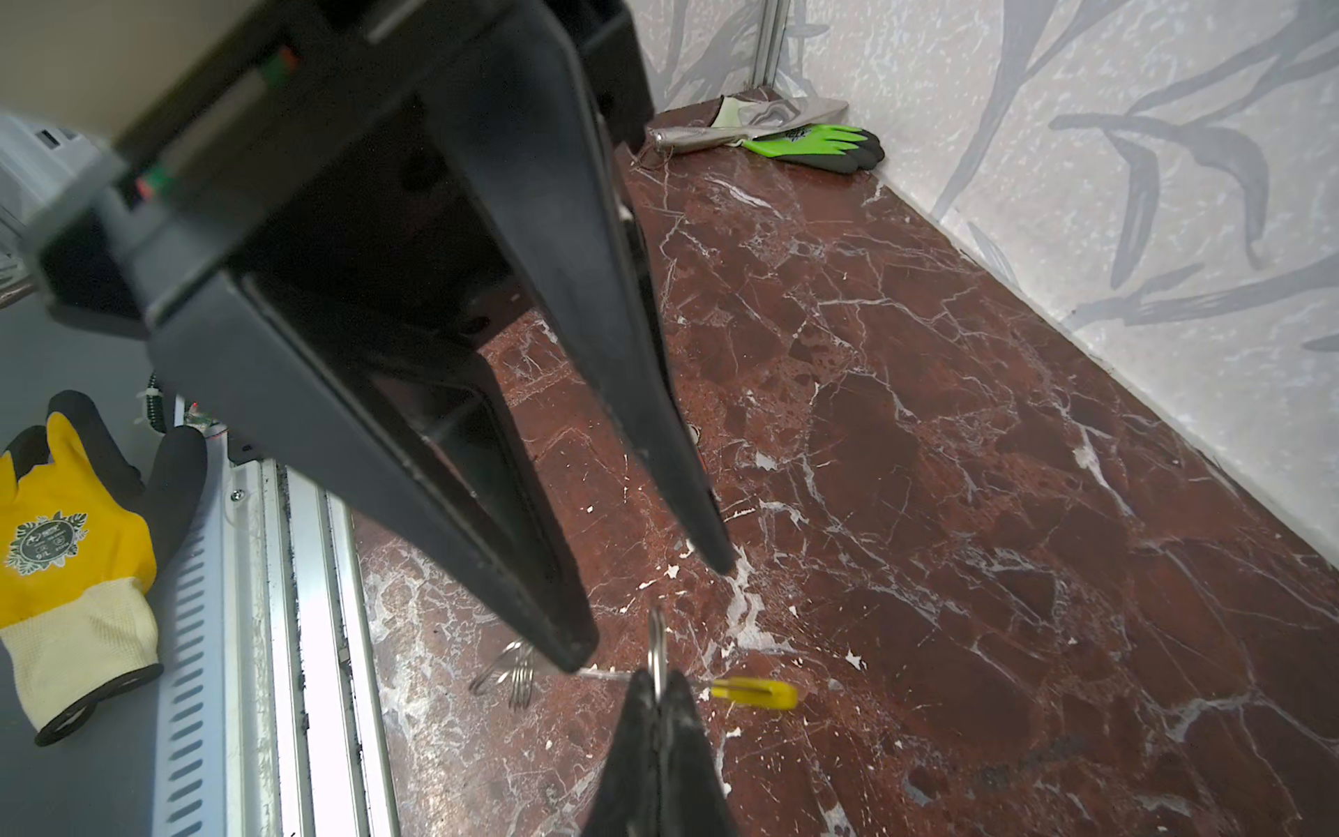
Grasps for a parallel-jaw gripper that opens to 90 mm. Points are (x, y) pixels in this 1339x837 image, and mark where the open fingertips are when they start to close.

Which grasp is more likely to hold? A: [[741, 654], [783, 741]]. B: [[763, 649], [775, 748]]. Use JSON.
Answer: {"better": "B", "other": "slips"}

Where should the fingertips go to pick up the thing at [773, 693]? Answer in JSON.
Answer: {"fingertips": [[752, 661], [753, 729]]}

